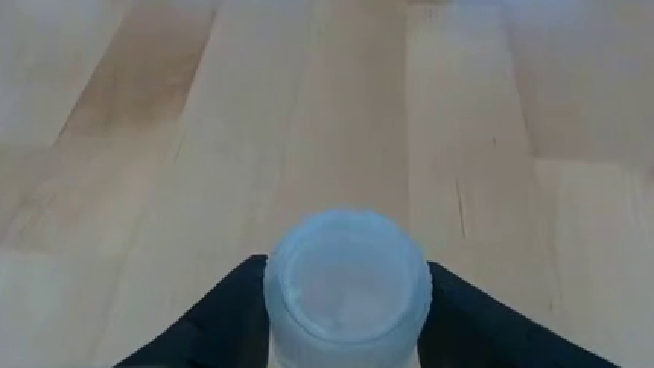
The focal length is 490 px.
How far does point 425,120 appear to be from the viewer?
0.203m

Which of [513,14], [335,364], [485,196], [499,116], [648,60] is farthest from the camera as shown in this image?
[513,14]

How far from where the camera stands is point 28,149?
0.194m

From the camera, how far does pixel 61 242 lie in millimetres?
167

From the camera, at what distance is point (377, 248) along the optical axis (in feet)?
0.314

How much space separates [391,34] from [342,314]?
180mm

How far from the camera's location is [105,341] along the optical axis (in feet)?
0.476

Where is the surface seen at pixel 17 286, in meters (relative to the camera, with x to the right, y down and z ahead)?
(-0.103, 0.034, 0.156)

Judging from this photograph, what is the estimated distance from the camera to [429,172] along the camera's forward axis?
186 millimetres

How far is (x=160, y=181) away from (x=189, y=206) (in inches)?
0.68

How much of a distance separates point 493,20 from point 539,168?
0.094 metres

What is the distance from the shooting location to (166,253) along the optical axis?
16.4cm

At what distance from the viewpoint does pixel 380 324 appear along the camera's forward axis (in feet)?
0.288

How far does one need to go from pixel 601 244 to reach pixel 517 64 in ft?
0.307

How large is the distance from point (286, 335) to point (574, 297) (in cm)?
10.7

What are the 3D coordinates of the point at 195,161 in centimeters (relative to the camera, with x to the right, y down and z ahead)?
(-5.1, -0.8, 19.0)

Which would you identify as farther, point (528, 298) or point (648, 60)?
point (648, 60)

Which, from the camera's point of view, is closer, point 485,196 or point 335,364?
point 335,364

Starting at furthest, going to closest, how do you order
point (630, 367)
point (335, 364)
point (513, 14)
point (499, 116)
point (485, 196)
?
point (513, 14)
point (499, 116)
point (485, 196)
point (630, 367)
point (335, 364)

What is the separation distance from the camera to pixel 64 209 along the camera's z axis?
17.6cm

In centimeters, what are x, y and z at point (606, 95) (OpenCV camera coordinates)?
(11.7, -3.7, 21.2)

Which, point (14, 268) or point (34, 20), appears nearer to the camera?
point (14, 268)

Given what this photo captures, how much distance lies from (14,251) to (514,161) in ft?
0.604
